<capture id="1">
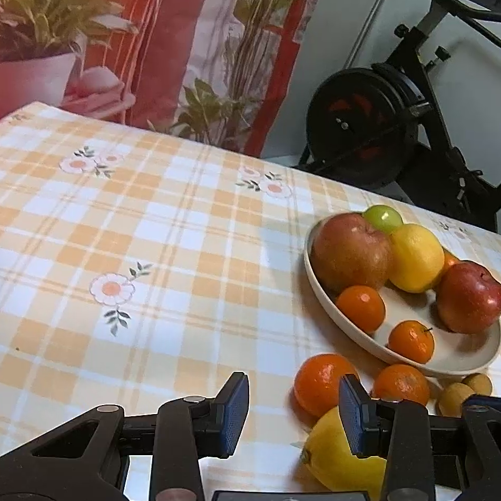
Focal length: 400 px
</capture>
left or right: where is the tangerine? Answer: Right
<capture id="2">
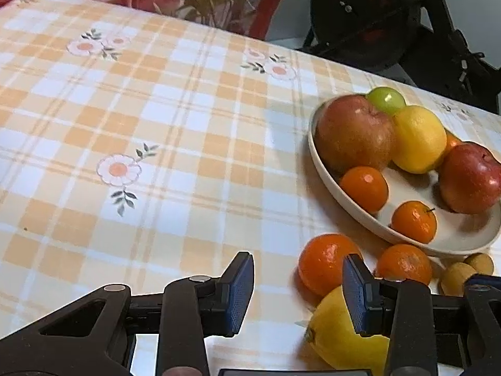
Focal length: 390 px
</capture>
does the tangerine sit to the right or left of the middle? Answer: Right
